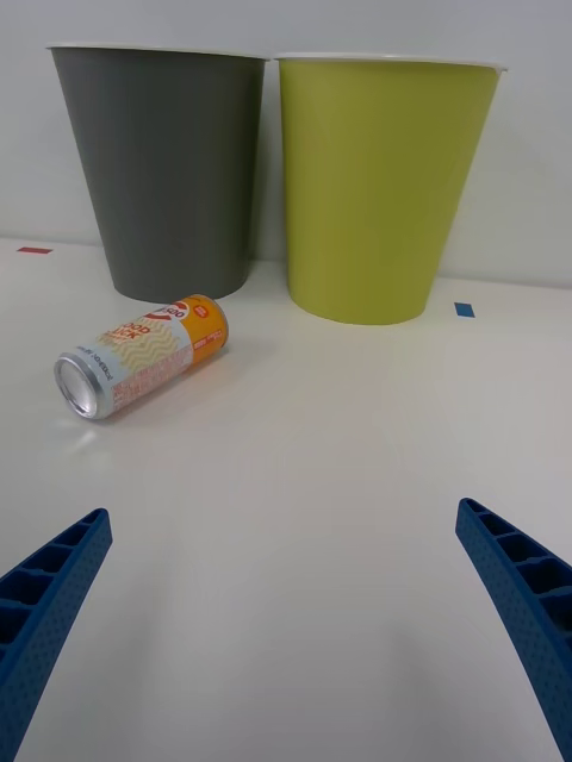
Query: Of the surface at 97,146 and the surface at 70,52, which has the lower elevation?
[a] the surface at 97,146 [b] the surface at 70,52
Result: a
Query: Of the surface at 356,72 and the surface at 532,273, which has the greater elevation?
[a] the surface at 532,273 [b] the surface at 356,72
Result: b
